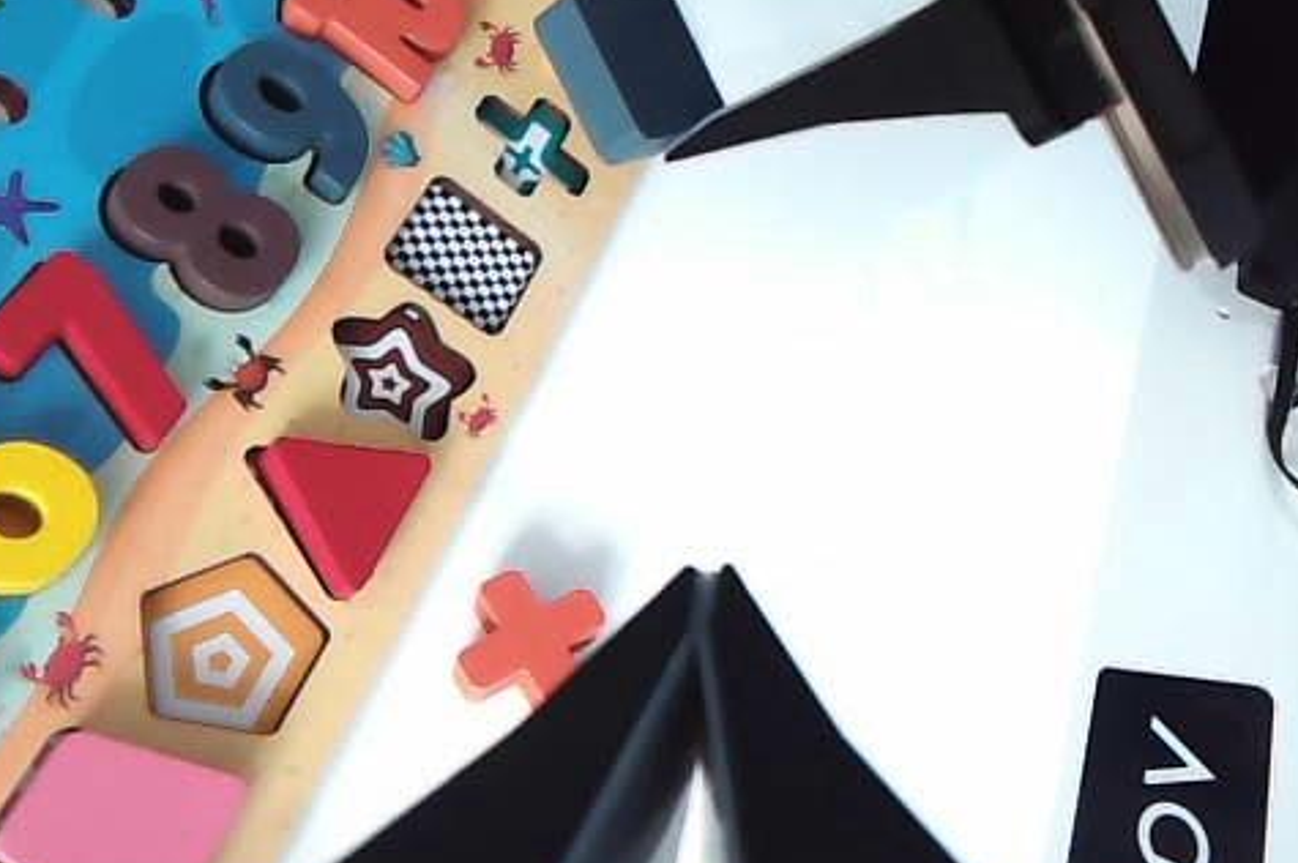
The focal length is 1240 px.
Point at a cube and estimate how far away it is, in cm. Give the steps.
Location: (632, 66)
Endpoints: (570, 94), (690, 34)
Apparent span = √((690 − 570)² + (94 − 34)²) = 134 px
Real span ≈ 2.5 cm
Depth = focal length × real span ÷ apparent span = 1240 × 2.5 ÷ 134 = 23.1 cm
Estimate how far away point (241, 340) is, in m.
0.252
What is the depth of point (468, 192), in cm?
29.6
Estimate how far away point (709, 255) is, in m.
0.331
